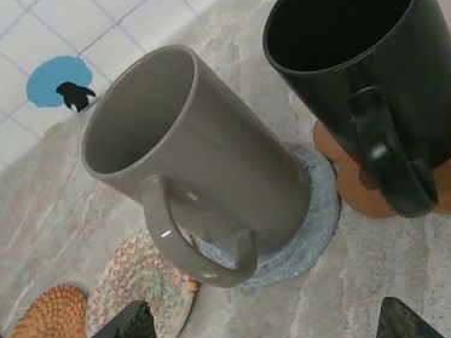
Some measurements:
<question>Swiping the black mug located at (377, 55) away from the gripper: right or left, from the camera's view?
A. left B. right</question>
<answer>B. right</answer>
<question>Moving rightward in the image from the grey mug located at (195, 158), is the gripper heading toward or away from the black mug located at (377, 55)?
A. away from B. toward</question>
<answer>B. toward</answer>
